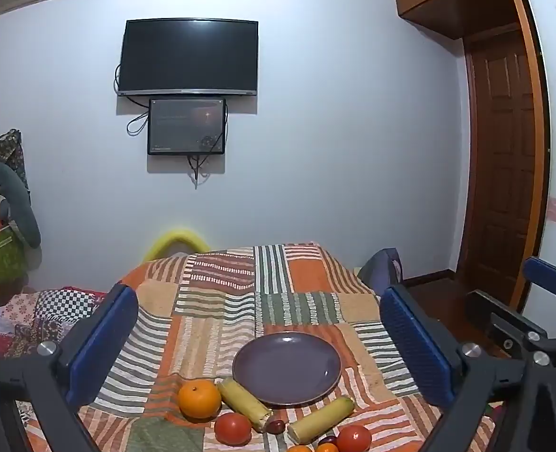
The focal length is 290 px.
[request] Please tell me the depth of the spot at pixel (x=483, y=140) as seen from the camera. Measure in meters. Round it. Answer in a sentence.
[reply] Along the camera's viewing axis, the spot at pixel (x=483, y=140) is 1.74 m out.
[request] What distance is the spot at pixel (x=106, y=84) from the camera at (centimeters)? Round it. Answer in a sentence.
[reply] Measured from the camera, the spot at pixel (x=106, y=84) is 120 cm away.
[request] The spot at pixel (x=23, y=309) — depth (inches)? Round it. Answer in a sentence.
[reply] The camera is separated from the spot at pixel (x=23, y=309) by 28 in.
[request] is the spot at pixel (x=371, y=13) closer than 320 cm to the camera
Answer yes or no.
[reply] Yes
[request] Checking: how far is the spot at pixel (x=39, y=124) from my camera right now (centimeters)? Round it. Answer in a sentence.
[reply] From the lens, the spot at pixel (x=39, y=124) is about 112 cm away.
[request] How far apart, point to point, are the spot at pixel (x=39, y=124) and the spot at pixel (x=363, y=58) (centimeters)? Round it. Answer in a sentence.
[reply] The distance from the spot at pixel (x=39, y=124) to the spot at pixel (x=363, y=58) is 198 cm.
